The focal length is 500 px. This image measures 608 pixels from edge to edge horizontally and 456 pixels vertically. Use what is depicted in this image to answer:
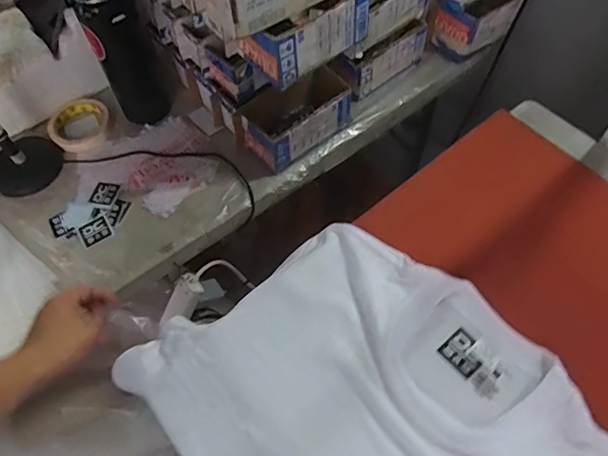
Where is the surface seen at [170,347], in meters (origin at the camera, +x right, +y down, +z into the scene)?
(-0.139, 0.125, 0.519)

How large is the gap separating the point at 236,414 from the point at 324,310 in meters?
0.13

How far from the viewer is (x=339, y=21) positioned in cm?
61.2

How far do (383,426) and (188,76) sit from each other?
1.999 feet

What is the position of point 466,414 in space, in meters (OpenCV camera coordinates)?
(0.146, 0.168, 0.447)

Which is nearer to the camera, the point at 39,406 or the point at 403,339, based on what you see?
the point at 403,339

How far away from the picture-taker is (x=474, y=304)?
0.49 metres

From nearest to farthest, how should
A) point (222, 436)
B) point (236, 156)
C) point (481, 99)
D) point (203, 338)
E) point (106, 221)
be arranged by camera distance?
point (222, 436) → point (203, 338) → point (106, 221) → point (236, 156) → point (481, 99)

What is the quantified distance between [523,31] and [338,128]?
374 millimetres

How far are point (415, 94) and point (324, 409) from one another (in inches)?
22.84

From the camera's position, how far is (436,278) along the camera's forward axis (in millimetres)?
510

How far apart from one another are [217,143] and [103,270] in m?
0.28

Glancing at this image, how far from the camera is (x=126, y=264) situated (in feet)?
2.27

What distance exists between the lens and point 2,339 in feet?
2.15

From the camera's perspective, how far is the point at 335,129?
791mm

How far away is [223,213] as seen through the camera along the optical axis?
2.414 ft

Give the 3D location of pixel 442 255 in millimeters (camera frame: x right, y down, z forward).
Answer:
(152, 30, 546)

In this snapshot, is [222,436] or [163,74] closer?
[222,436]

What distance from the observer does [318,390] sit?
0.47 m

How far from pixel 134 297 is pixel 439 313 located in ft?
2.40

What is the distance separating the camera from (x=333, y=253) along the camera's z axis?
1.752 ft

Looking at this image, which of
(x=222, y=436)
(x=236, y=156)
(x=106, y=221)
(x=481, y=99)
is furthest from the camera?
(x=481, y=99)
